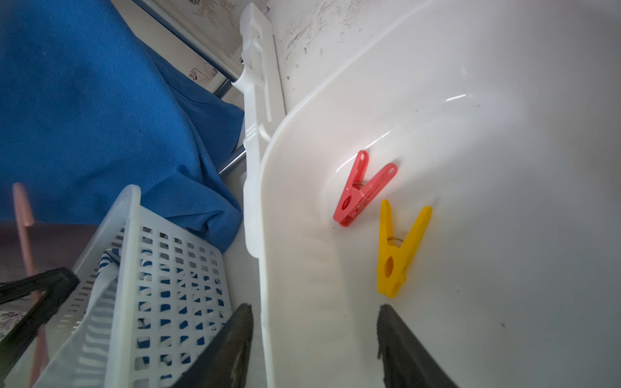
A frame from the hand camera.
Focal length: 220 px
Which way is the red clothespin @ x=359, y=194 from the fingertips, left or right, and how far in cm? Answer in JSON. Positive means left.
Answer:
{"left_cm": -3.3}
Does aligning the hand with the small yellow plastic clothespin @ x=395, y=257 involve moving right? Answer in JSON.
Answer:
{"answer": true}
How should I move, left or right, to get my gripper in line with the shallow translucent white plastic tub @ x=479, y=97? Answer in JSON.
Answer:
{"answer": "right"}
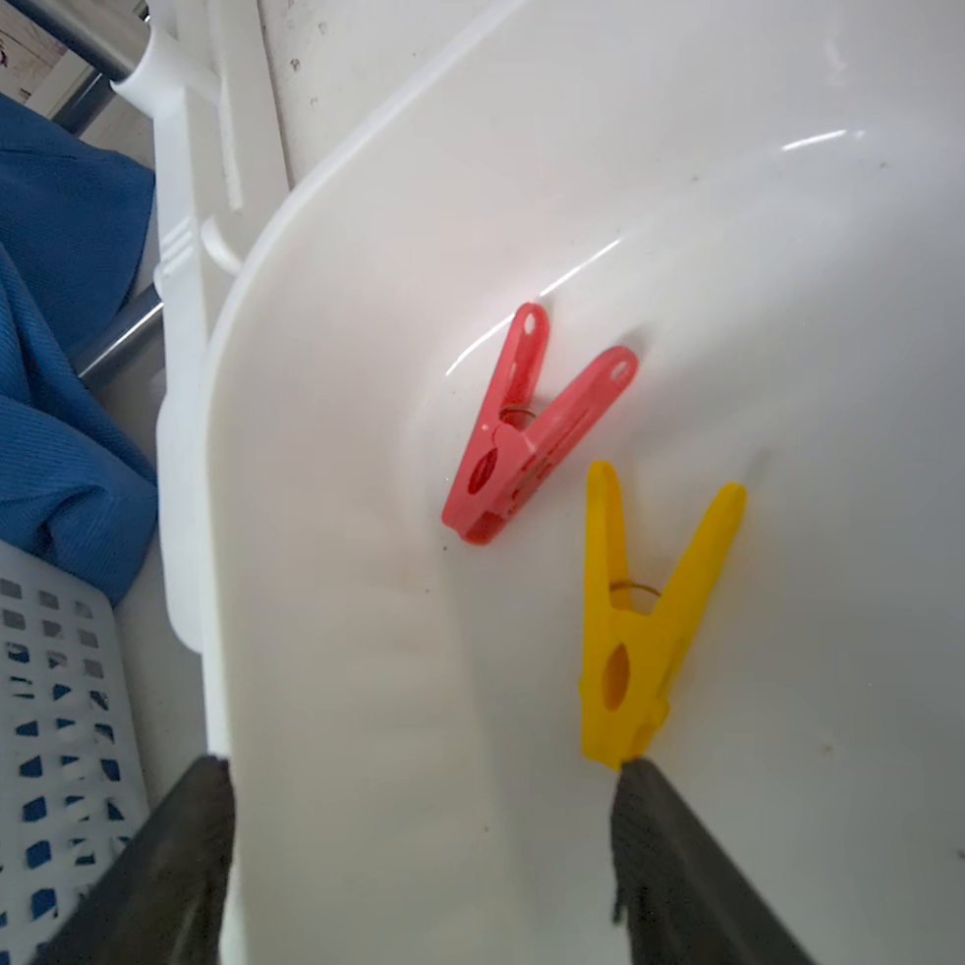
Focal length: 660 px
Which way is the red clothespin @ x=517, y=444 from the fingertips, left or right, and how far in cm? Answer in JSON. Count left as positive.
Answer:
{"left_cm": -2.3}
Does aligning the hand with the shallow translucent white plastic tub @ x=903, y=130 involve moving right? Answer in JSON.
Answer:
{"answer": true}
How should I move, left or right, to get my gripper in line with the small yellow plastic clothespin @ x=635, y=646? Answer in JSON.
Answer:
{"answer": "right"}
